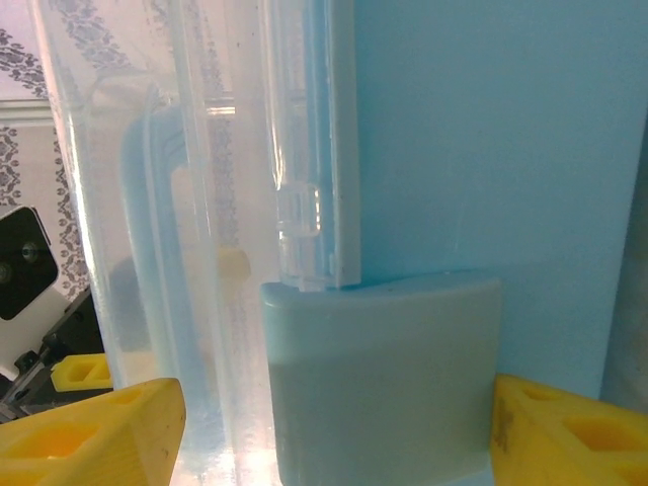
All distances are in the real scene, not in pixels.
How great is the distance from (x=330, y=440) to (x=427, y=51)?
78 millimetres

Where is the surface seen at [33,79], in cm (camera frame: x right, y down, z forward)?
(-47.9, -27.7, 65.0)

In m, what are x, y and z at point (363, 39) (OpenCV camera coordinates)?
(0.007, -0.038, 0.072)

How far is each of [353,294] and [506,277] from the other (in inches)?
1.38

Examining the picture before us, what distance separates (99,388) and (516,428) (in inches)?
5.79

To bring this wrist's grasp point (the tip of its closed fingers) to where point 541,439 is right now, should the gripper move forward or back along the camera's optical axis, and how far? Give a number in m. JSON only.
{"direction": "back", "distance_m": 0.028}

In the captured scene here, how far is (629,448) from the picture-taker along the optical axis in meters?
0.065

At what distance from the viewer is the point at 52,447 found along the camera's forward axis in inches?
2.78

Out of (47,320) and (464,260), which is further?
(47,320)

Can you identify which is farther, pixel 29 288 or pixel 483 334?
pixel 29 288

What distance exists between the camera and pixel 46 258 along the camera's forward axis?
19.9cm

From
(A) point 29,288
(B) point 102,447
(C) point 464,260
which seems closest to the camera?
(B) point 102,447

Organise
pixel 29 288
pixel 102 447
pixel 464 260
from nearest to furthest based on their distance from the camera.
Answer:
1. pixel 102 447
2. pixel 464 260
3. pixel 29 288

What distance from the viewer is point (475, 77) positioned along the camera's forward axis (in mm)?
76

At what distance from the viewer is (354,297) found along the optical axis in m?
0.076

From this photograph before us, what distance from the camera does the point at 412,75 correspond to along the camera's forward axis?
0.075 meters

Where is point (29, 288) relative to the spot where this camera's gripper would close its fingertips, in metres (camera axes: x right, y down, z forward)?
(-0.140, -0.016, 0.094)

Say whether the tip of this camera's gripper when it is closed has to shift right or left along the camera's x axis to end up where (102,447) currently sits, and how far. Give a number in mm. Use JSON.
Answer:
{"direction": "left", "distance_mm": 36}

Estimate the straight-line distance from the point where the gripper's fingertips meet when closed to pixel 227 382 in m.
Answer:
0.029

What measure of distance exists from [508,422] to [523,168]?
50mm

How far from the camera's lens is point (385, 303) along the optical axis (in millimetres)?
76

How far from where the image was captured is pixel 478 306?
0.080 meters

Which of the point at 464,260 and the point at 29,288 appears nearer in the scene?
the point at 464,260

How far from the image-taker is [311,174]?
0.076 m

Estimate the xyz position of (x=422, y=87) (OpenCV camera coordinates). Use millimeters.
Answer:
(19, -30, 75)
